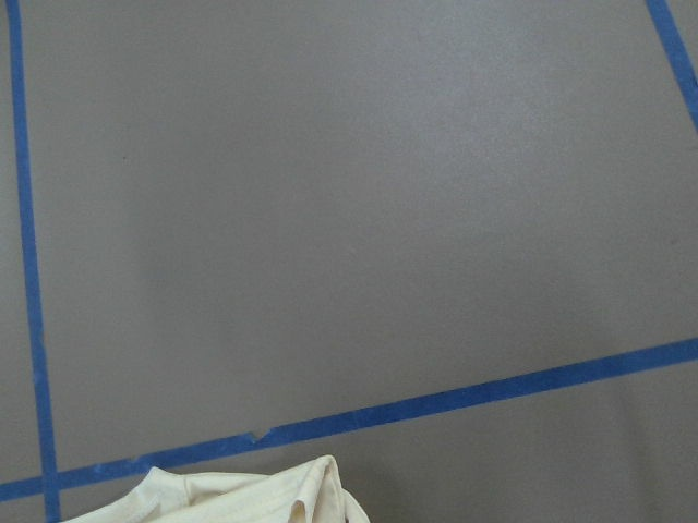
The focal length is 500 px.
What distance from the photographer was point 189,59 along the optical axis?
1.074 feet

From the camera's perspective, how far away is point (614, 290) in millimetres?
252

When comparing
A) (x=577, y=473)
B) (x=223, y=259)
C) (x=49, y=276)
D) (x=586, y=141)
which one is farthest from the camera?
(x=49, y=276)

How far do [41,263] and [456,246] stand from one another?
0.259 meters

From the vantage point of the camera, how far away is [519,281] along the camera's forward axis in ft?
0.859

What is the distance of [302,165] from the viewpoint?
29.6 centimetres

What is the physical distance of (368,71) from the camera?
30.0 centimetres

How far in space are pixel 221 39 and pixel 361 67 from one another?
97 millimetres

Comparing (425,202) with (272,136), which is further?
(272,136)

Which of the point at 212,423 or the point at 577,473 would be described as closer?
the point at 577,473

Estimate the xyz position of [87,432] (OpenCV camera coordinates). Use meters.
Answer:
(-0.153, 0.101, 0.293)

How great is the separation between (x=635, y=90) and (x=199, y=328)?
0.897 ft

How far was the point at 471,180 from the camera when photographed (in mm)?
276

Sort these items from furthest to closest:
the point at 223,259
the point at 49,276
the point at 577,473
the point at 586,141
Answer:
the point at 49,276 > the point at 223,259 > the point at 586,141 > the point at 577,473

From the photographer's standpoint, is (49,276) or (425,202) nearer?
(425,202)

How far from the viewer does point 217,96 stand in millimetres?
317

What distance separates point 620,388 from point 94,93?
36.2cm

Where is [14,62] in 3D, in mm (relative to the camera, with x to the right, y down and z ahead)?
(-239, -141, 357)

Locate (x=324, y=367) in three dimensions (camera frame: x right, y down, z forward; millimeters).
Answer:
(-13, 58, 272)

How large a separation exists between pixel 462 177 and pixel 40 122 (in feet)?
0.934

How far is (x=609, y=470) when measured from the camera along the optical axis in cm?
23.9

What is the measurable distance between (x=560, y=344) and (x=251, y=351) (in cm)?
16.3

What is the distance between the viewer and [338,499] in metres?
0.244
